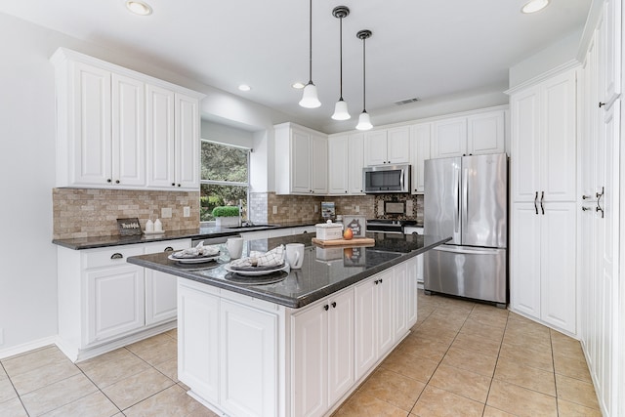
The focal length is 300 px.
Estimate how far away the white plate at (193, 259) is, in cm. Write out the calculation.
Edges: (167, 257), (218, 258)
Actual size ≈ 27.3 cm
Apparent size = sqrt((218 - 167)^2 + (258 - 257)^2) = 51 px
Depth = focal length * actual size / apparent size = 300 * 27.3 / 51 = 160.6 cm
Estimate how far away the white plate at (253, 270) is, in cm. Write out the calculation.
Edges: (226, 270), (288, 269)
Actual size ≈ 27.5 cm
Apparent size = sqrt((288 - 226)^2 + (270 - 269)^2) = 62 px
Depth = focal length * actual size / apparent size = 300 * 27.5 / 62 = 133.1 cm
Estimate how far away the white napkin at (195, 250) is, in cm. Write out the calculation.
Edges: (171, 254), (219, 250)
Actual size ≈ 27.1 cm
Apparent size = sqrt((219 - 171)^2 + (254 - 250)^2) = 48 px
Depth = focal length * actual size / apparent size = 300 * 27.1 / 48 = 169.4 cm
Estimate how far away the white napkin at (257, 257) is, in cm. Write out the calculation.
Edges: (230, 266), (284, 253)
Actual size ≈ 26.8 cm
Apparent size = sqrt((284 - 230)^2 + (266 - 253)^2) = 56 px
Depth = focal length * actual size / apparent size = 300 * 26.8 / 56 = 143.6 cm
